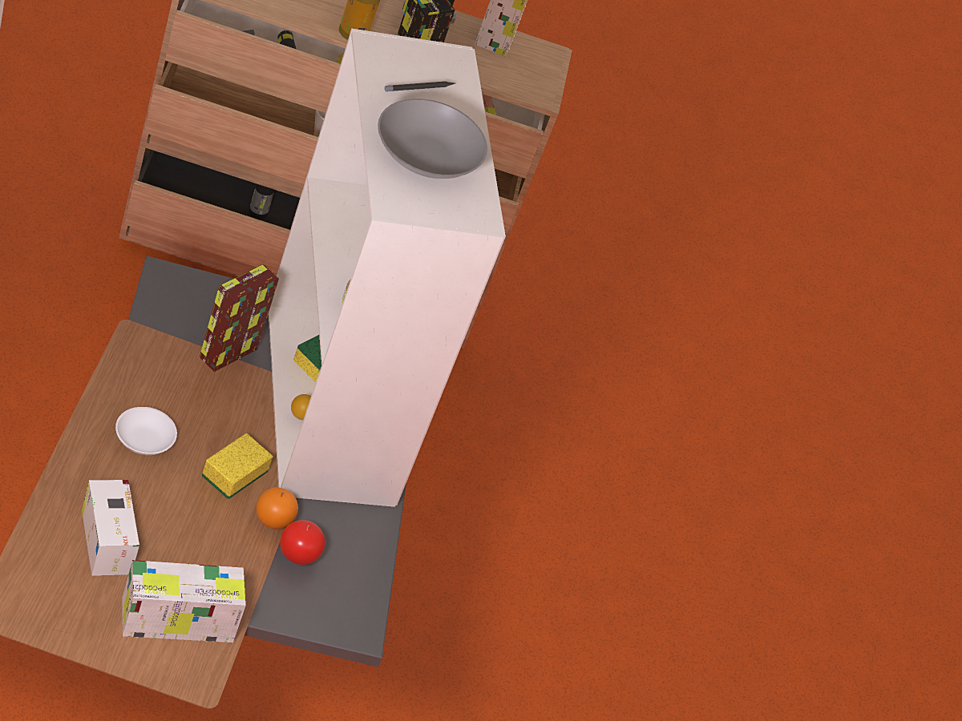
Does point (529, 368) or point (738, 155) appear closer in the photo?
point (529, 368)

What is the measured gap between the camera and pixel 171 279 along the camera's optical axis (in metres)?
3.62

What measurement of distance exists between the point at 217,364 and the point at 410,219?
2.170 ft

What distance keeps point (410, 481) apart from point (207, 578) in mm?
1472

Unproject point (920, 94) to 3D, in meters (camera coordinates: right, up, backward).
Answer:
(1.252, 0.757, -6.071)

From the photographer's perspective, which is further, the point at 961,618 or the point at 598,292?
the point at 598,292

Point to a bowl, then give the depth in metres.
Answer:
(432, 138), 3.087 metres

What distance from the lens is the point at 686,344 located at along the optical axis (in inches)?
200.25

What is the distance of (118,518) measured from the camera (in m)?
3.15

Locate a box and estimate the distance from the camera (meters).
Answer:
[110,527], 3.140 meters

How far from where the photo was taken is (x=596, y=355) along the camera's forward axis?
4973mm

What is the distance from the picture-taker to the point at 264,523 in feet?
10.82

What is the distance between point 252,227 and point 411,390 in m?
1.43

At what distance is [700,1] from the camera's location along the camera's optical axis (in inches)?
239.29

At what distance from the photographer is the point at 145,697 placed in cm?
400.3

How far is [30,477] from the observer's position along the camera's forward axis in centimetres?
427.5

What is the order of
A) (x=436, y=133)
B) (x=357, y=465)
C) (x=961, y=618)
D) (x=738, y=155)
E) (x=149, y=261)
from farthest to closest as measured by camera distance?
1. (x=738, y=155)
2. (x=961, y=618)
3. (x=149, y=261)
4. (x=357, y=465)
5. (x=436, y=133)

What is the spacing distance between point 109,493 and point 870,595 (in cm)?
209.9

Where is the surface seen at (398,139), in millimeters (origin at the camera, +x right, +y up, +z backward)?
(-118, 317, -3064)
